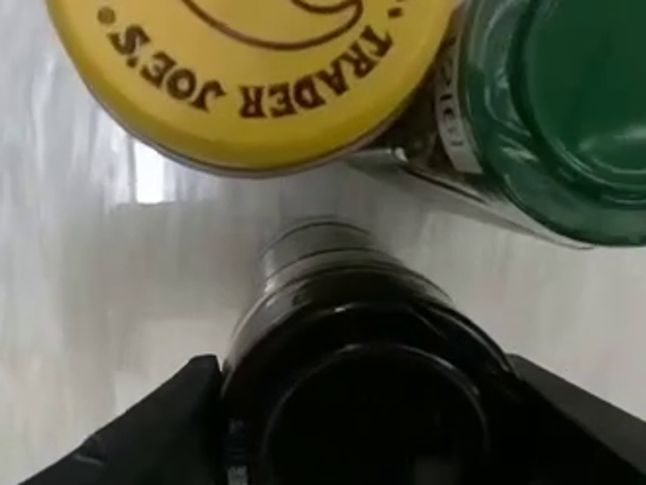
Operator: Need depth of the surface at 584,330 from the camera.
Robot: Its depth is about 20.1 centimetres.
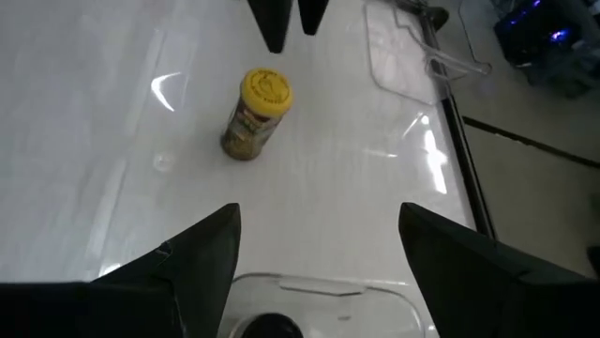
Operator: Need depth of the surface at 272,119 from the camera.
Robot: Its depth is about 28.3 centimetres.
